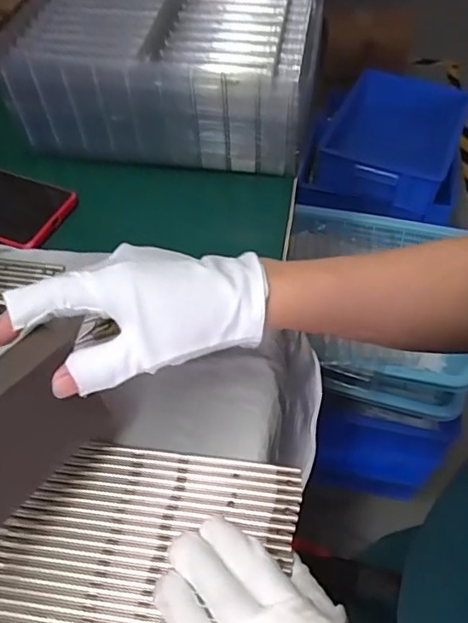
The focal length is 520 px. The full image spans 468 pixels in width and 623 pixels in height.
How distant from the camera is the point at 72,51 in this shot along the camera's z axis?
45.5 centimetres

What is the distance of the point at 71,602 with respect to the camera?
0.284m

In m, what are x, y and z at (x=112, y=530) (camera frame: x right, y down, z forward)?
(-0.073, 0.132, 0.306)

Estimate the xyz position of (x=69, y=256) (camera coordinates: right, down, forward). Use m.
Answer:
(-0.138, -0.045, 0.440)

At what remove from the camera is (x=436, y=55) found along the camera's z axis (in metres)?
2.126

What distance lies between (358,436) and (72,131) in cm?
63.8

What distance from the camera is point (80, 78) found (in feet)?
1.482

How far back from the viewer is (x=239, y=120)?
460 mm

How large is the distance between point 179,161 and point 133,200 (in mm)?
78

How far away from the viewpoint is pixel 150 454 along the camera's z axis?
33.4 cm

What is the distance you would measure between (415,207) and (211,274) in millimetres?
1124

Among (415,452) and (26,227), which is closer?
(26,227)

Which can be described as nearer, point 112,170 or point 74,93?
point 74,93

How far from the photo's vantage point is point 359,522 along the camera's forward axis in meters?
1.059

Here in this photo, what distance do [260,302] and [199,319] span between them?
0.035m

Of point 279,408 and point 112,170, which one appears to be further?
point 112,170

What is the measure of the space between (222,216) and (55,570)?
0.376 metres

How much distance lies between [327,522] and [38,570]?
0.886 meters

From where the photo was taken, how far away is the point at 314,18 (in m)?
0.510

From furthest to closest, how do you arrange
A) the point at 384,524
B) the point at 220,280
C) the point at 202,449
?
the point at 384,524, the point at 202,449, the point at 220,280

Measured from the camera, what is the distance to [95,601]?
0.934 feet

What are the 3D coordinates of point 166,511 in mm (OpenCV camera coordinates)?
(-41, 122, 310)

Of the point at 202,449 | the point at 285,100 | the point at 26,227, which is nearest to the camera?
the point at 202,449
